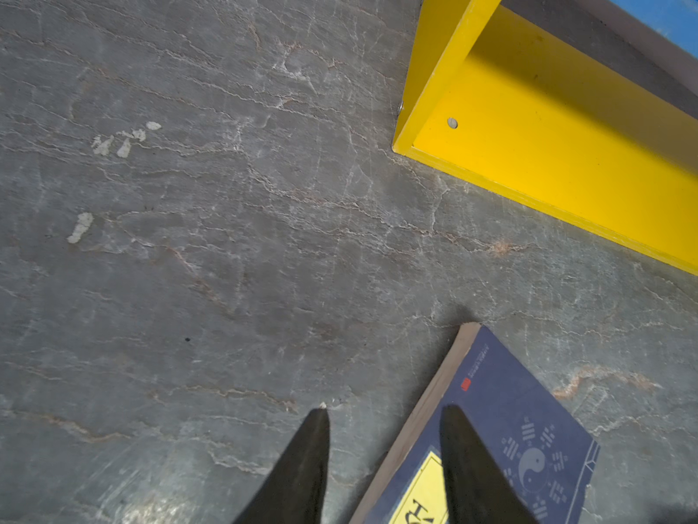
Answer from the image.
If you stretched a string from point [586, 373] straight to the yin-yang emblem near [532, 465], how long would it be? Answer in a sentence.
A straight line from point [586, 373] to the yin-yang emblem near [532, 465] would be 8.9 cm long.
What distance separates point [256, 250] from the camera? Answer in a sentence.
The range from the camera to point [256, 250] is 19.1 cm.
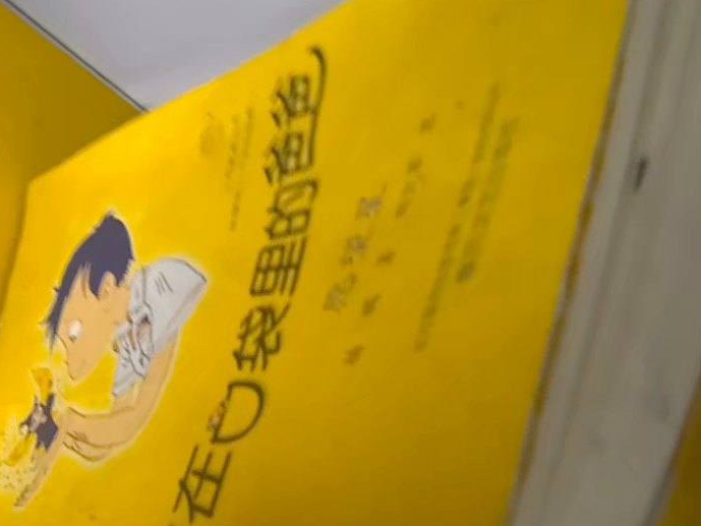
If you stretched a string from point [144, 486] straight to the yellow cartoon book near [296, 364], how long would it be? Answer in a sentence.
A straight line from point [144, 486] to the yellow cartoon book near [296, 364] would be 4.3 cm long.
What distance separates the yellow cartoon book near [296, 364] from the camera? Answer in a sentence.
The range from the camera to the yellow cartoon book near [296, 364] is 9.9 cm.
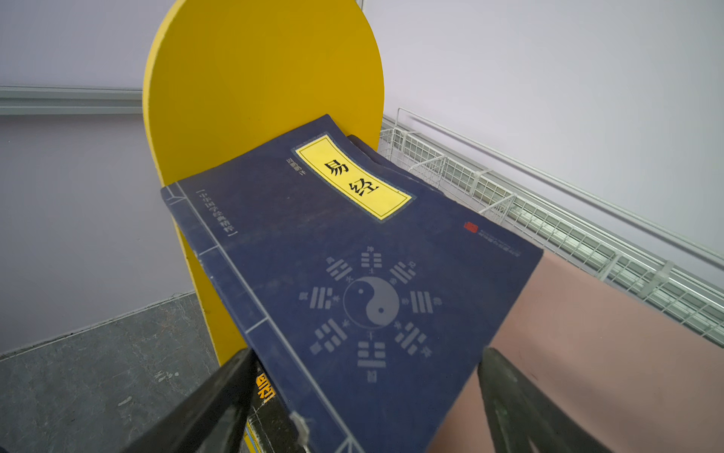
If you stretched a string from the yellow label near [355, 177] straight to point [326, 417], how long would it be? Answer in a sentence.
A straight line from the yellow label near [355, 177] to point [326, 417] would be 12.6 cm long.
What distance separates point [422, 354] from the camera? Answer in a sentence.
The range from the camera to point [422, 354] is 9.8 cm.
